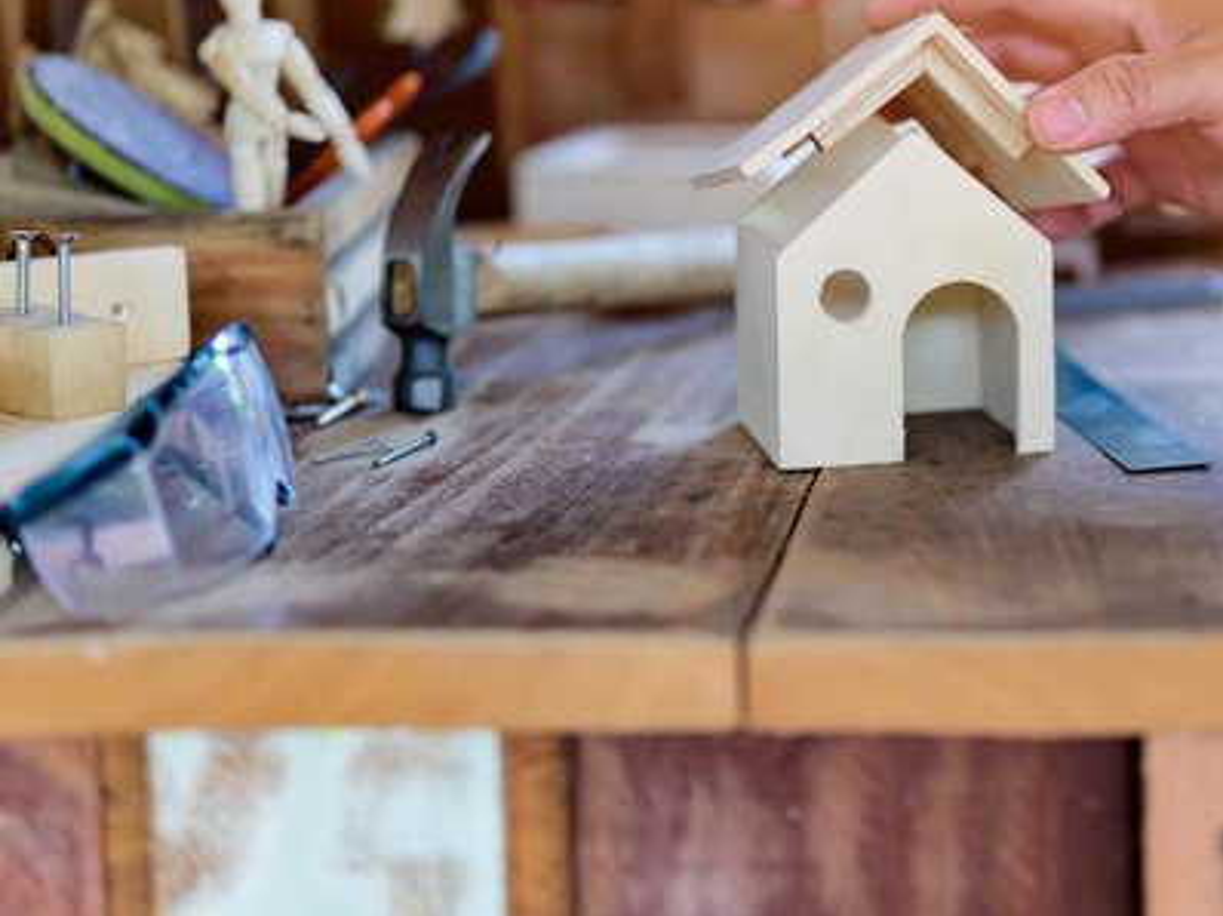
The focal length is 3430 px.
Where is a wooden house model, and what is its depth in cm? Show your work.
Pixel: (898, 256)
Endpoints: (855, 462), (944, 19)
Span in the image = √((944 - 855)² + (462 - 19)²) = 452 px
Real span ≈ 13.7 cm
Depth = focal length · real span / span in the image = 3430 · 13.7 / 452 = 104.0 cm
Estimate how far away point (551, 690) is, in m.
0.869
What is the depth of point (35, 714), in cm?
87.1
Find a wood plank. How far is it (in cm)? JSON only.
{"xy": [1153, 560], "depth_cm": 93.2}
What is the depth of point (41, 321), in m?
1.012
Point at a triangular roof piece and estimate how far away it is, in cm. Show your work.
Pixel: (932, 102)
Endpoints: (778, 106), (1107, 185)
Span in the image = √((1107 - 778)² + (185 - 106)²) = 338 px
Real span ≈ 10.3 cm
Depth = focal length · real span / span in the image = 3430 · 10.3 / 338 = 104.5 cm
